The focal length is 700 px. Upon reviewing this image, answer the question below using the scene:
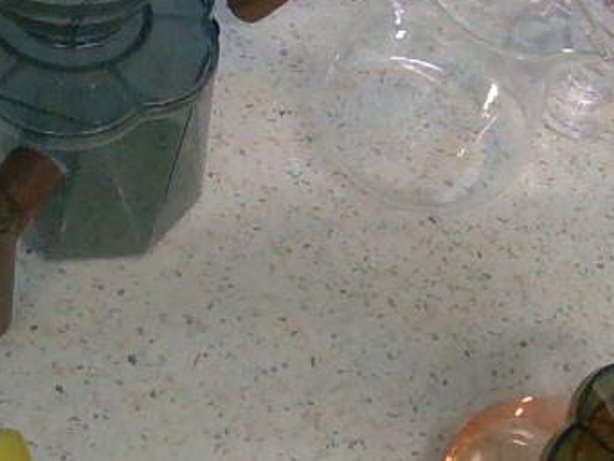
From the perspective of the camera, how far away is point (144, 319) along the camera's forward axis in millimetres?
291

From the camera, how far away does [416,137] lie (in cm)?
36.8

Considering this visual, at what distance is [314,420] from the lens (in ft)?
0.95

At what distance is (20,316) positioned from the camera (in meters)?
0.28

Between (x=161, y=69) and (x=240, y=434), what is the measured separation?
0.14m

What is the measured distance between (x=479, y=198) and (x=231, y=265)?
0.14 metres

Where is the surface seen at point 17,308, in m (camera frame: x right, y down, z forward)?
(-0.111, 0.030, 0.281)

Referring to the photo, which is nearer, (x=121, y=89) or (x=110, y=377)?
(x=121, y=89)

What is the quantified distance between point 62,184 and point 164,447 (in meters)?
0.11

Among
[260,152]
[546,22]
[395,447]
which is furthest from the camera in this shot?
[546,22]

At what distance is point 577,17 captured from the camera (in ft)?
1.12

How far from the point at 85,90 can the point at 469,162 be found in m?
0.22

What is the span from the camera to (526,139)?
0.39 meters

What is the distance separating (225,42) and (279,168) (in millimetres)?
78

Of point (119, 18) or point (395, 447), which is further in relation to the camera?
point (395, 447)

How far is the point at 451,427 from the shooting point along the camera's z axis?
301mm

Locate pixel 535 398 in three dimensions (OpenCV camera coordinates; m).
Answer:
(0.106, 0.078, 0.317)

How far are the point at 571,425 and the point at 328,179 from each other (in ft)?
0.56

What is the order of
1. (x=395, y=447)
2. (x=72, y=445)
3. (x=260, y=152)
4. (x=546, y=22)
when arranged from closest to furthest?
1. (x=72, y=445)
2. (x=395, y=447)
3. (x=260, y=152)
4. (x=546, y=22)

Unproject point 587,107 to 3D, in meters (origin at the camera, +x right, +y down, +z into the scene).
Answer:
(0.170, -0.075, 0.410)

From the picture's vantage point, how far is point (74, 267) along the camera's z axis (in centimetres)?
29.5

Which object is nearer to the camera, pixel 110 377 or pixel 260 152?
pixel 110 377

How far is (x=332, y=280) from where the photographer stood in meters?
0.32
